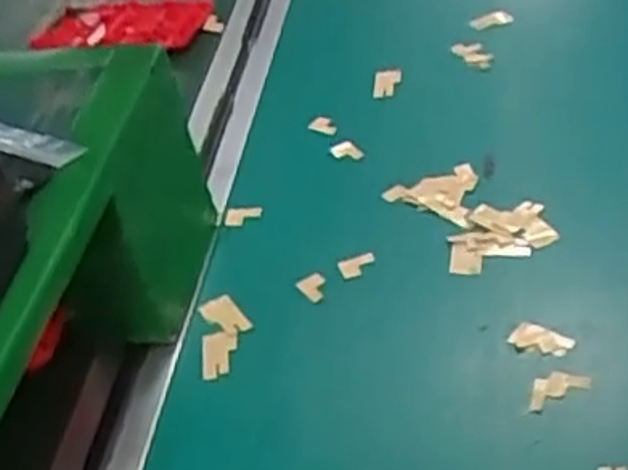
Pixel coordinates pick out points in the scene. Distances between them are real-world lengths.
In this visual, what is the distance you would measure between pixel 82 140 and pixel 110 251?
4.8 centimetres

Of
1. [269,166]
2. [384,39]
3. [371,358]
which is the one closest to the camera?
[269,166]

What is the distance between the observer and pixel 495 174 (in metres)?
0.911

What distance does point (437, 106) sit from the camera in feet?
2.750

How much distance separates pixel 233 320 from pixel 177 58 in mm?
255

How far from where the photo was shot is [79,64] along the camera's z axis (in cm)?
45.0

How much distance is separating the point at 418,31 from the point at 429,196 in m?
0.320

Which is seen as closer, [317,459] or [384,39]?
[384,39]

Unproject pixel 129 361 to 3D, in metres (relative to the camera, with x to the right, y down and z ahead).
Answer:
(-0.085, 0.060, 0.466)

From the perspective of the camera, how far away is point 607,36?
2.808 feet

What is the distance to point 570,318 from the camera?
944mm

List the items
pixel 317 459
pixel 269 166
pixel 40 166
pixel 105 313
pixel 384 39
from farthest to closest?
pixel 317 459 > pixel 384 39 > pixel 269 166 > pixel 105 313 > pixel 40 166

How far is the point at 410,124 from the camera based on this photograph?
0.864 m

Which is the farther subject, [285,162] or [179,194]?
[285,162]

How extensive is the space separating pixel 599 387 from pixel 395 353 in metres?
0.221

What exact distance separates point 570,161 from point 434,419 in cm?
31.2

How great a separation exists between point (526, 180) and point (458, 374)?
0.213m

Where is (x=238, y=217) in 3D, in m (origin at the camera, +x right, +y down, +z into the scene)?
(-0.039, -0.009, 0.529)

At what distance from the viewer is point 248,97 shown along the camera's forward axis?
1.954ft

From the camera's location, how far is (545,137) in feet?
2.988

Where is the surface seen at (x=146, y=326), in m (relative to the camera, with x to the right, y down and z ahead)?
(-0.075, 0.042, 0.454)

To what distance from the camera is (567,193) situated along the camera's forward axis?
3.121 feet

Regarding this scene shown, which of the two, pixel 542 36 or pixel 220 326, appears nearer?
pixel 220 326
